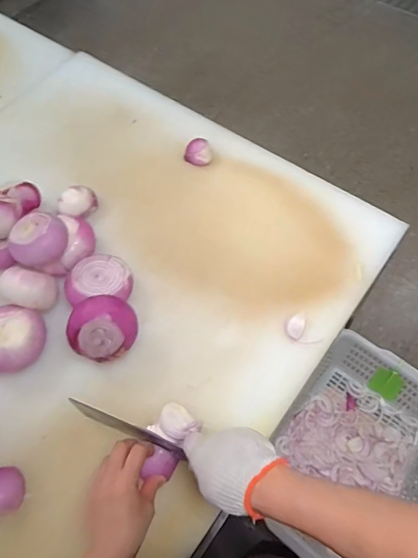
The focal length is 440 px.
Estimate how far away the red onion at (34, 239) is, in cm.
65.8
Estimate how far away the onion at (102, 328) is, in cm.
61.8
